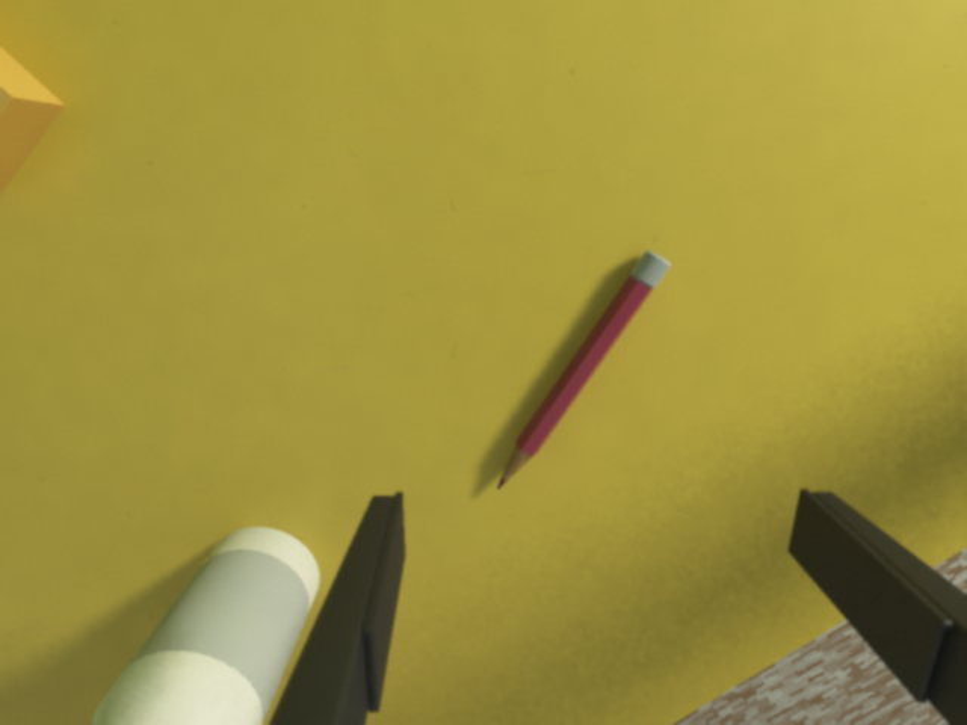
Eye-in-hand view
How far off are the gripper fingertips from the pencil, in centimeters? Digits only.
8.4
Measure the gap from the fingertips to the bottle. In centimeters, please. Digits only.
13.7
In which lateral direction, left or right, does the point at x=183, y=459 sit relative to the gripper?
left
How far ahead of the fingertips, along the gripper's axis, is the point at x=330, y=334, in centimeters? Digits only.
9.5
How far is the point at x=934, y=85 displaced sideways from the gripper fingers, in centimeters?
12.1 to the right
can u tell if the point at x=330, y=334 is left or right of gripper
left
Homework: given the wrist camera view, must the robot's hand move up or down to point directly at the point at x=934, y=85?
up
